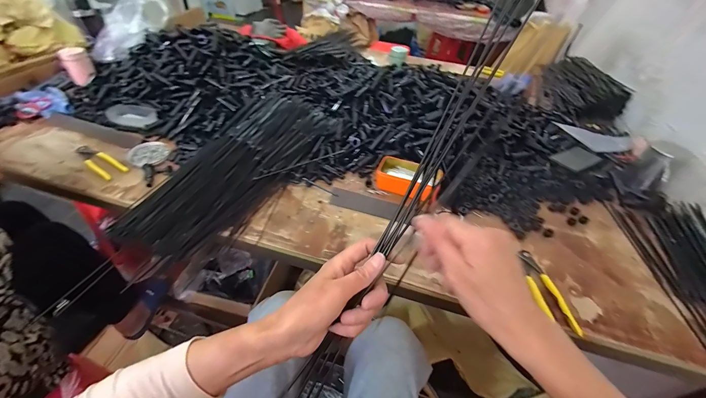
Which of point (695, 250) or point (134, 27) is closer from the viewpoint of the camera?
point (695, 250)

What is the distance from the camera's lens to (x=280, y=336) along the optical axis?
10.80 inches

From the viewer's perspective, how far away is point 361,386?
50.9 cm

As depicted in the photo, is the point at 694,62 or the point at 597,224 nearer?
the point at 597,224

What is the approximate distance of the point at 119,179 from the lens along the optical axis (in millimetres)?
704

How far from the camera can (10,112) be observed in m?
0.834

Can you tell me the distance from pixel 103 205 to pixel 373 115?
0.686 meters

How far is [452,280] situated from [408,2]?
238.3 centimetres

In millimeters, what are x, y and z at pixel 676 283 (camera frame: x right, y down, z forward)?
(571, 149, 535)

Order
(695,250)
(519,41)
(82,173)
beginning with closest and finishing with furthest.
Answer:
(695,250), (82,173), (519,41)

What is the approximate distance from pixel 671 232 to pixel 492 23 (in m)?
1.934

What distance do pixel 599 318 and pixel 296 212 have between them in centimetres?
58.1

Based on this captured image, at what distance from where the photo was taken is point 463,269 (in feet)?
0.869

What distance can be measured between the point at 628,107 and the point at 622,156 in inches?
10.00

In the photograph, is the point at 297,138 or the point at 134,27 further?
the point at 134,27

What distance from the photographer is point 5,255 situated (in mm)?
541

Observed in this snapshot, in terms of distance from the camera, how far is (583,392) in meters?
0.229

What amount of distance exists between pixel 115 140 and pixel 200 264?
491 millimetres

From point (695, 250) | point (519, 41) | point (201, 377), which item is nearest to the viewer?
point (201, 377)

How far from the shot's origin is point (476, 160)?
748mm

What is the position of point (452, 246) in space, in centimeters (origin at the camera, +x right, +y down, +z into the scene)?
(9.0, 4.4, 27.6)

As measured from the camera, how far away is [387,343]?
527 mm

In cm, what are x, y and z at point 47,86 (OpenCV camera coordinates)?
(-93.3, -34.5, 92.5)
